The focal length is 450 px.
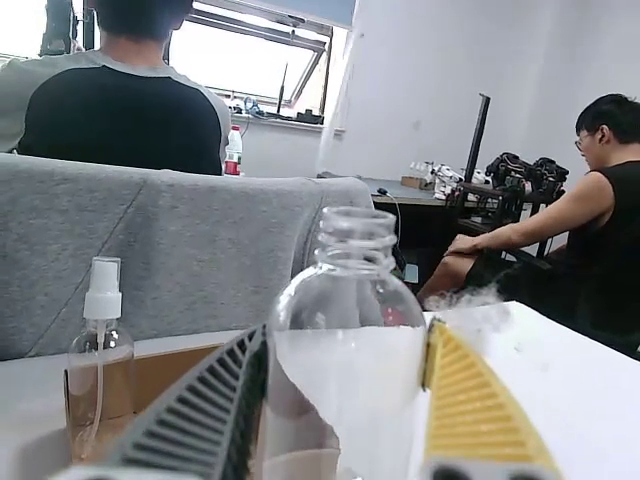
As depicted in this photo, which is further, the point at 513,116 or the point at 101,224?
the point at 513,116

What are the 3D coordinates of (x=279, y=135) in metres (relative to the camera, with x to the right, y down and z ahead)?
(-0.256, -0.647, 2.759)

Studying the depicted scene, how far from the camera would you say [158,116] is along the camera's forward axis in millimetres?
740

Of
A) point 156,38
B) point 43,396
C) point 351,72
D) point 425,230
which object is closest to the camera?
point 43,396

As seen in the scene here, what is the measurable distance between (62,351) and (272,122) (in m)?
2.429

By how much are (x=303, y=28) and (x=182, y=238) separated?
103.64 inches

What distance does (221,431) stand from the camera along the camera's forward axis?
86 mm

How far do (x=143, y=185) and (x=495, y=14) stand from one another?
3221mm

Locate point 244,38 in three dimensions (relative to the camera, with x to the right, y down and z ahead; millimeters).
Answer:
(-457, -1205, 2692)

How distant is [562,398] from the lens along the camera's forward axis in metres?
0.490

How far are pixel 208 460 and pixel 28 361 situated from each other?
17.74 inches

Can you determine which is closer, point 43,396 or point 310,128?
point 43,396

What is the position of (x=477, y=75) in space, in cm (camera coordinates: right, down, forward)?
(105.6, -112.0, 306.3)

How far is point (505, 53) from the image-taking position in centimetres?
307.3

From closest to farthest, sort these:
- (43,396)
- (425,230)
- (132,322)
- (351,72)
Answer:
(43,396) → (132,322) → (425,230) → (351,72)

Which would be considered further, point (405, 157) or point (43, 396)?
point (405, 157)

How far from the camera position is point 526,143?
3.159 meters

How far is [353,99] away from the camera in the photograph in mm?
2832

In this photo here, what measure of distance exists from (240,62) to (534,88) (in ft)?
6.537

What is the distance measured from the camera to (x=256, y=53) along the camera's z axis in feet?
8.979

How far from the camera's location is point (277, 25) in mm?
2702

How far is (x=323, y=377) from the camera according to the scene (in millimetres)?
110

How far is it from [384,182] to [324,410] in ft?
8.601
